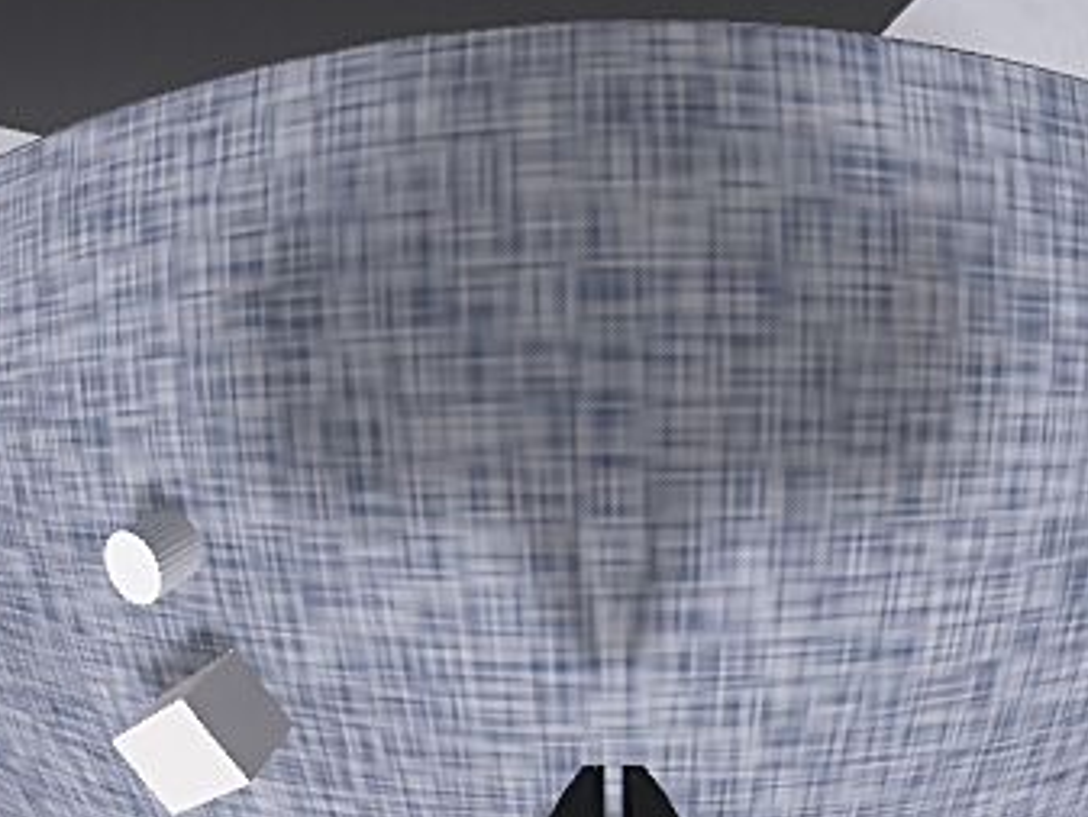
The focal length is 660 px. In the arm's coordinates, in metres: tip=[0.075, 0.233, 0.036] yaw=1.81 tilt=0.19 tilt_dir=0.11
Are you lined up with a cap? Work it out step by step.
Cap: at (153, 557)
Where the gripper would land: (616, 685)
Gap right in the picture ≈ -0.119 m
Gap up in the picture ≈ 0.041 m
Picture right, in the arm's axes = (cos(yaw), sin(yaw)) = (cos(1.81), sin(1.81)) = (-0.237, 0.972)
Picture up, in the arm's axes = (-sin(yaw), cos(yaw)) = (-0.972, -0.237)
Move = gap right × picture right + gap up × picture up = -0.119 × (-0.237, 0.972) + 0.041 × (-0.972, -0.237) = (-0.012, -0.125) m
Target = tip + move = (0.075, 0.233) + (-0.012, -0.125) = (0.063, 0.108) m
Distance to move = √((-0.012)² + (-0.125)²) = 0.126 m
Lined up (within 0.02 m)? 0.126 ≥ 0.02, so no
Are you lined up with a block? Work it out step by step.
Block: at (205, 734)
Where the gripper would land: (616, 685)
Gap right in the picture ≈ -0.109 m
Gap up in the picture ≈ -0.006 m
Picture right, in the arm's axes = (cos(yaw), sin(yaw)) = (cos(1.81), sin(1.81)) = (-0.237, 0.972)
Picture up, in the arm's axes = (-sin(yaw), cos(yaw)) = (-0.972, -0.237)
Move = gap right × picture right + gap up × picture up = -0.109 × (-0.237, 0.972) + (-0.006) × (-0.972, -0.237) = (0.032, -0.105) m
Target = tip + move = (0.075, 0.233) + (0.032, -0.105) = (0.107, 0.128) m
Distance to move = √(0.032² + (-0.105)²) = 0.110 m
Lined up (within 0.02 m)? 0.110 ≥ 0.02, so no
